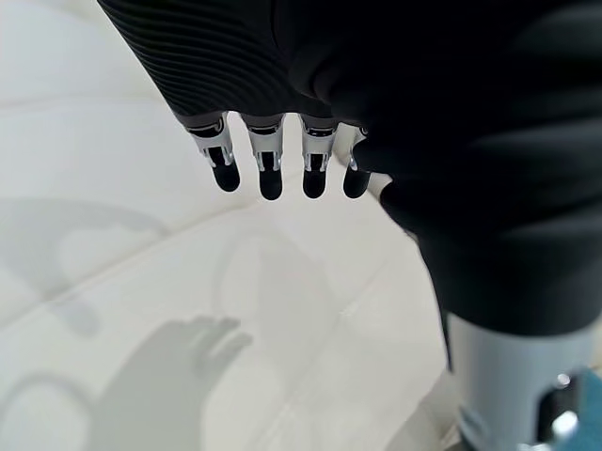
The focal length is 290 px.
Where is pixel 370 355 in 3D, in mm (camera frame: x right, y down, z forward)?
(78, 142, 369)

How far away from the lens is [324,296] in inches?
15.06

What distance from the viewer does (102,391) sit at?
226 mm

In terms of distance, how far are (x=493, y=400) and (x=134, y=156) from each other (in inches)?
14.55

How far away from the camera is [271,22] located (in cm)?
6.1

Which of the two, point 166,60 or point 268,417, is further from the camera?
point 268,417

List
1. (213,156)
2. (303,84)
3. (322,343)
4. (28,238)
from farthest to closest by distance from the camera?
(322,343), (28,238), (213,156), (303,84)

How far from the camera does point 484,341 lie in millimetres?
66

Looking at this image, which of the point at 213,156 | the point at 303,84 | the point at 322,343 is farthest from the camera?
the point at 322,343

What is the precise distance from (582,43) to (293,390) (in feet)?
1.060

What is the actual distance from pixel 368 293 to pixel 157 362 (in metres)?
0.276

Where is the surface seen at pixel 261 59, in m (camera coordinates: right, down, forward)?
(-0.011, -0.045, 0.073)

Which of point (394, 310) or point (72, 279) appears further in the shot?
point (394, 310)

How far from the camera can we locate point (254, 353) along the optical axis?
301 mm

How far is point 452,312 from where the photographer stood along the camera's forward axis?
71 millimetres

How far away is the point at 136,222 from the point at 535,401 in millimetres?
327

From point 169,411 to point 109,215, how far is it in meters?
0.187

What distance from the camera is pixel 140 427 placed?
22.8 cm

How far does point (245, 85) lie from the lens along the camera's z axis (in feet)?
0.270

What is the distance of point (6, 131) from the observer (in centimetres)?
25.5

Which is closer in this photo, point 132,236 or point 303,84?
point 303,84

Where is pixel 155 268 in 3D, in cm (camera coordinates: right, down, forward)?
(-14.8, 2.5, 28.9)

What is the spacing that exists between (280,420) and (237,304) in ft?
0.393
